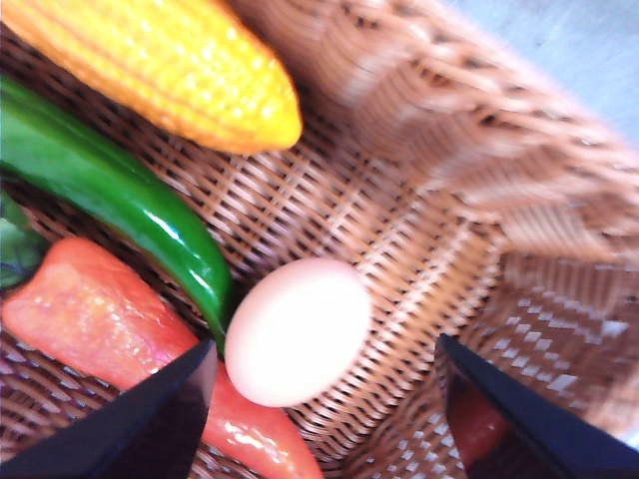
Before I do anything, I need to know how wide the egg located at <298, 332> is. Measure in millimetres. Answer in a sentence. The span of the egg located at <298, 332> from edge to edge is 58 millimetres.
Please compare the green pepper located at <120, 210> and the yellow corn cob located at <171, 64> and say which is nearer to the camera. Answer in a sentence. Depth-wise, of the green pepper located at <120, 210> and the yellow corn cob located at <171, 64>, the nearer is the yellow corn cob.
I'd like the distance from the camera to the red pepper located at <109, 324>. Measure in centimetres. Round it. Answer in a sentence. Looking through the camera, the red pepper located at <109, 324> is about 16 centimetres away.
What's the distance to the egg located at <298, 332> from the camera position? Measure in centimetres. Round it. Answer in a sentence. The egg located at <298, 332> is at a depth of 15 centimetres.
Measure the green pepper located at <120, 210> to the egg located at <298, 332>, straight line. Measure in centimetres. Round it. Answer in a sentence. A straight line from the green pepper located at <120, 210> to the egg located at <298, 332> would be 7 centimetres long.
